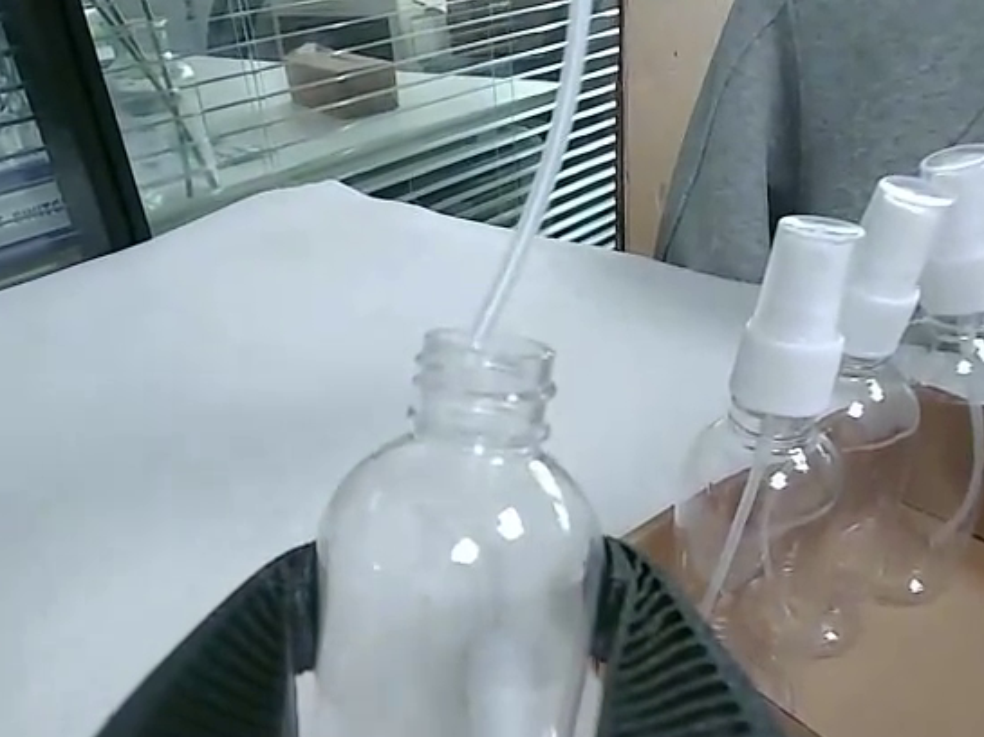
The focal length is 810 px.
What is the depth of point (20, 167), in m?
0.696
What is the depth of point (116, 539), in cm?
34.3
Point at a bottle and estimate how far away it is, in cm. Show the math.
Location: (457, 548)
Edge pixels: (322, 594), (595, 609)
Size in pixels = √((595 - 322)² + (609 - 594)²) = 273 px
Physical size ≈ 4.2 cm
Depth = focal length × physical size / size in pixels = 810 × 4.2 / 273 = 12.5 cm
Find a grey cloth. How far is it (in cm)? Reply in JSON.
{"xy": [831, 93], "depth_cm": 43.1}
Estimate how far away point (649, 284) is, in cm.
52.5
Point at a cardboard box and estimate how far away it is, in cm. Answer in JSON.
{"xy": [916, 728], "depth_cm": 24.3}
